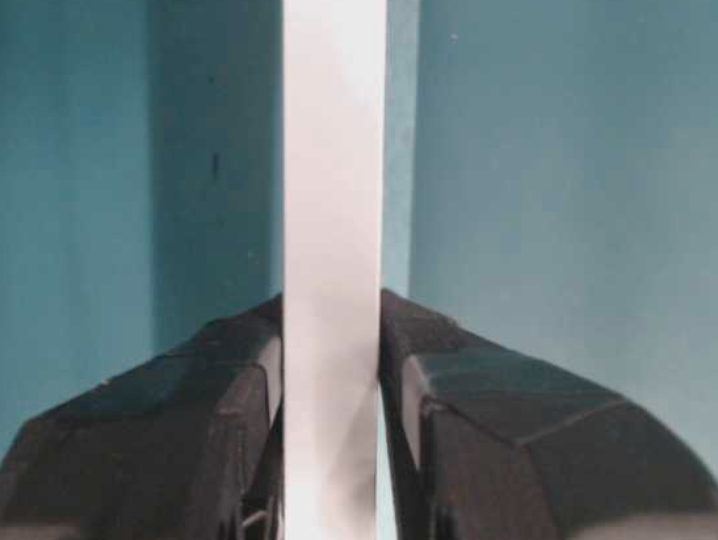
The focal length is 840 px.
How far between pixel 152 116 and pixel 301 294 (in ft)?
0.428

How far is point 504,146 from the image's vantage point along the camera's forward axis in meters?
0.246

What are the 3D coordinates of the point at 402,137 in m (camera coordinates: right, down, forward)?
(0.013, -0.039, 0.244)

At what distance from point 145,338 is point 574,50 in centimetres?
15.2

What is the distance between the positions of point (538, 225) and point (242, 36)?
0.103 metres

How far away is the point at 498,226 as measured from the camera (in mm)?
251

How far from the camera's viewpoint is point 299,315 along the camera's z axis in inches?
5.05

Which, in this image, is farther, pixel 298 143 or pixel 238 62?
pixel 238 62

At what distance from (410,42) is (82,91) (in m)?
0.094

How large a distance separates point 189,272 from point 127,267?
0.018m

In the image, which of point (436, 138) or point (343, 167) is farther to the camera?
point (436, 138)

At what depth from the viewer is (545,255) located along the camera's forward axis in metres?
0.254

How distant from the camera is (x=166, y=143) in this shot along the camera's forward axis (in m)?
0.240

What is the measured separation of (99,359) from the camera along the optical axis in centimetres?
25.4

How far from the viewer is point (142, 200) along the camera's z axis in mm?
244

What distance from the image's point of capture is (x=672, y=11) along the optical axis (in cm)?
23.5

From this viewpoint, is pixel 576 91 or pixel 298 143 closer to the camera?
pixel 298 143

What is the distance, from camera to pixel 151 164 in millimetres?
241

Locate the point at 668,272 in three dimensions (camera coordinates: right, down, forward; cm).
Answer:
(9.3, 0.1, 25.4)

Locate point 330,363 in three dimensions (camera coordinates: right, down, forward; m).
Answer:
(-0.004, 0.014, 0.130)
